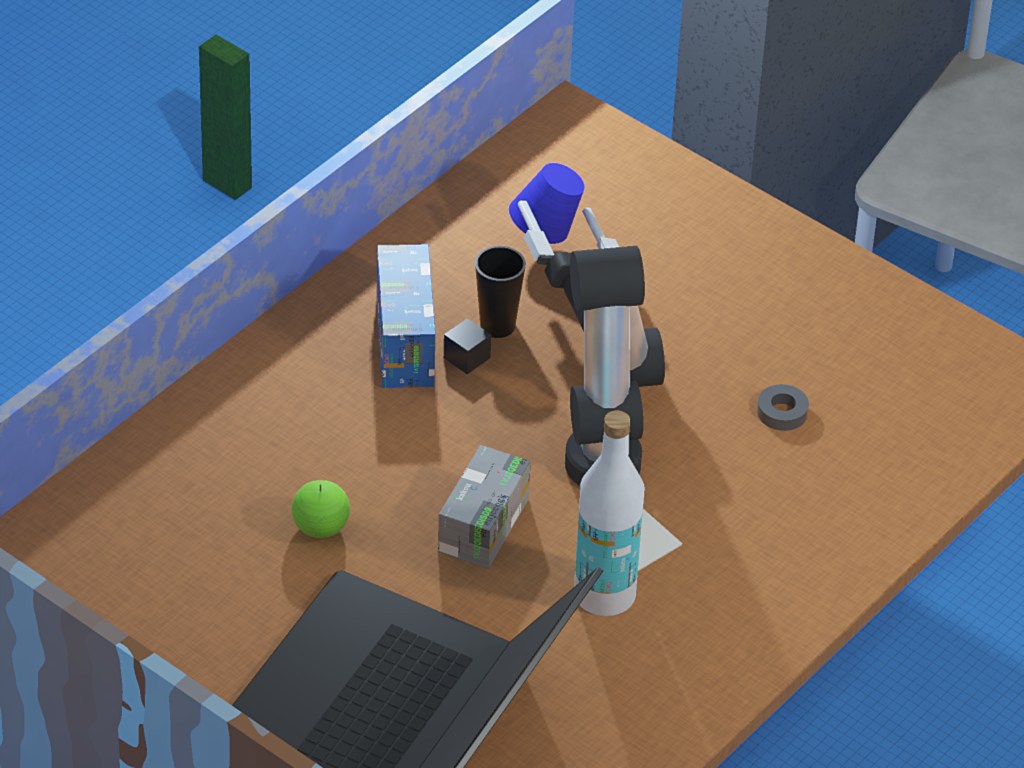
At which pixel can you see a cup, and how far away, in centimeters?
(499,288), 506.7 centimeters

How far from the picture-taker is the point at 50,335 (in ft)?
20.920

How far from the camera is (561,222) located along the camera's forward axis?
5.174 meters

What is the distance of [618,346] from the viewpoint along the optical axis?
483.8 centimetres

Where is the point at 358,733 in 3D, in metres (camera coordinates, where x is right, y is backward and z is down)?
(-0.180, -4.649, 0.410)

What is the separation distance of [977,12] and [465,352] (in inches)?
57.00

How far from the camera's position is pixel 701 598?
4833 mm

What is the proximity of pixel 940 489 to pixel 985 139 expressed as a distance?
1.239 meters

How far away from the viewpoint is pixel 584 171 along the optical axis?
537.5cm

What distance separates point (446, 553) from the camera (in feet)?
15.967

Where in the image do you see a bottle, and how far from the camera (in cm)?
[610,522], 469.0 cm

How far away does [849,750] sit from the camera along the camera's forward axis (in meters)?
5.818

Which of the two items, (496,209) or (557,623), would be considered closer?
(557,623)

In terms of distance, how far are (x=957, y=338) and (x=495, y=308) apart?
607mm

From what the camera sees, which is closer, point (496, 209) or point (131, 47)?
point (496, 209)

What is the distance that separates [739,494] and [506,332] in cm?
39.9

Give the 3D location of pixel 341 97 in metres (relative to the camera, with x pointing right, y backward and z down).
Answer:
(-0.293, -6.810, -0.492)

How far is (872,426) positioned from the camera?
505.0cm

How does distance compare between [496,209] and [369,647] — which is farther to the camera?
[496,209]
